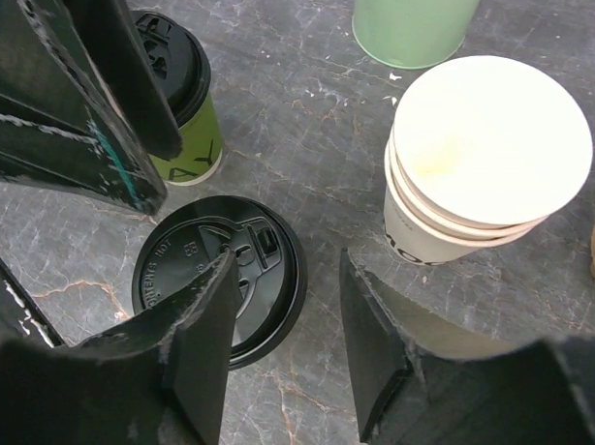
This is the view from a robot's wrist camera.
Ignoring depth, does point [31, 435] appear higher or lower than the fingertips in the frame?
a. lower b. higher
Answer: a
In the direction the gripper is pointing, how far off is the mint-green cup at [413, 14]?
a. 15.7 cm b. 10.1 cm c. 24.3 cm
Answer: c
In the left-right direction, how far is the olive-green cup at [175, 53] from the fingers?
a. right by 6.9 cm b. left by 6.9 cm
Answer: b
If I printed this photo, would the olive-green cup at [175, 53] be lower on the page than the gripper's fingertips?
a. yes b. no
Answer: b
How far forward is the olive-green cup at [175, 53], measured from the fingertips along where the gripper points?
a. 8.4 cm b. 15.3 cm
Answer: b
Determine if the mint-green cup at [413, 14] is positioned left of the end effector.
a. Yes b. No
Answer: b
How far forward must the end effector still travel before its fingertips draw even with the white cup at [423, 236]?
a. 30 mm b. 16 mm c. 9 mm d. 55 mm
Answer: d
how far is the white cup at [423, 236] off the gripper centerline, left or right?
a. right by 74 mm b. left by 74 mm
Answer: a
